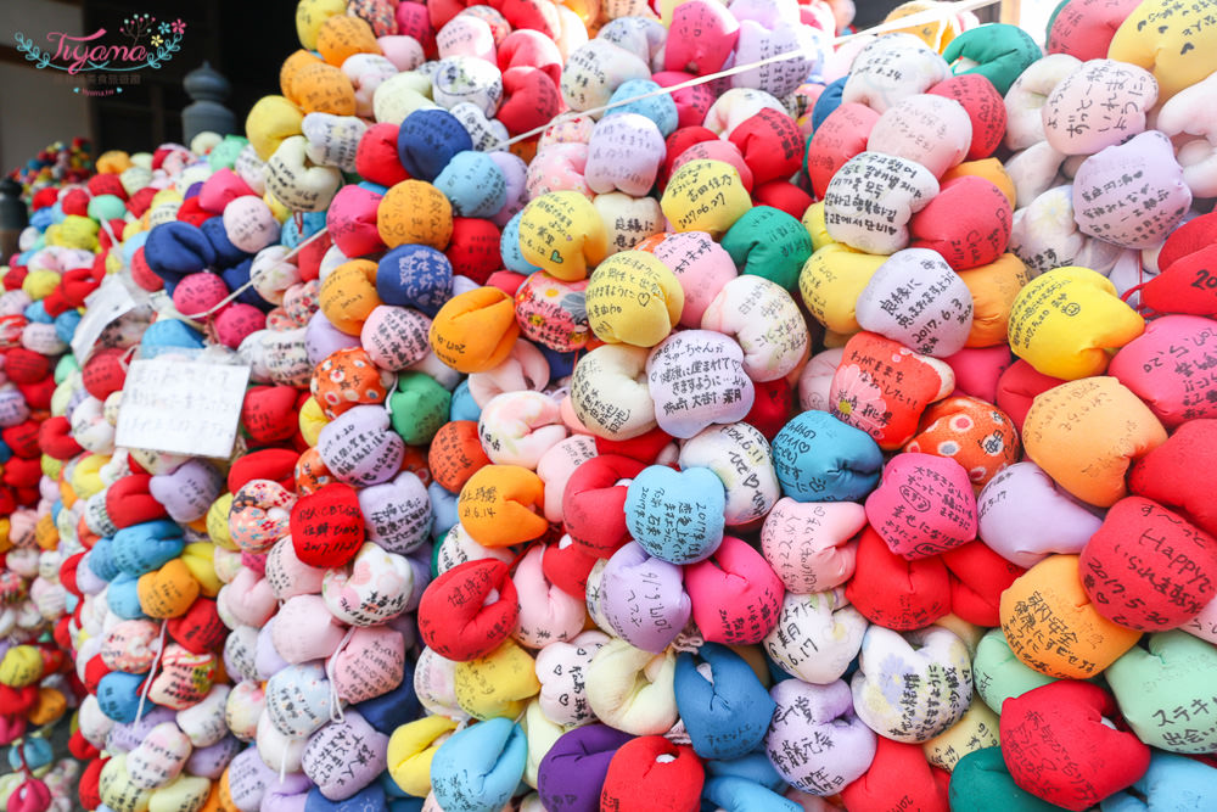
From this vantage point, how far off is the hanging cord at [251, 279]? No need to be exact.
About 1029 mm
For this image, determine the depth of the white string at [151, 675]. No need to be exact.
About 970 mm
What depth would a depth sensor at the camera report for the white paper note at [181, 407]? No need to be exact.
About 983 mm
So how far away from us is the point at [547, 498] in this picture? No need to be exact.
About 748 mm
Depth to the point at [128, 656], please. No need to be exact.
About 976 mm
